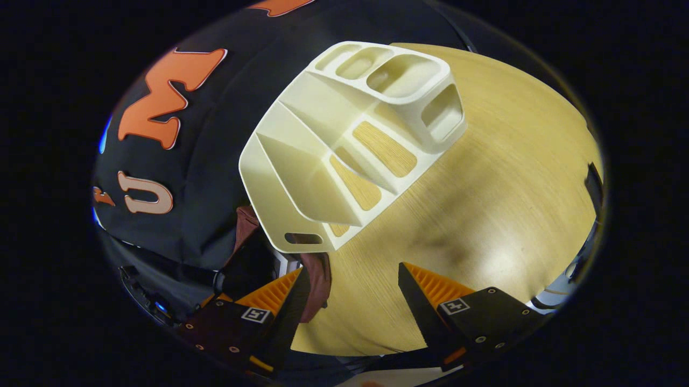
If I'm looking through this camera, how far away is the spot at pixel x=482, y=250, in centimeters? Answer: around 15.9 centimeters
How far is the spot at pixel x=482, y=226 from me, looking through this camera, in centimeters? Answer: around 16.6 centimeters
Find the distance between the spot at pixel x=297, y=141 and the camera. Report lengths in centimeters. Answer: around 34.5 centimeters
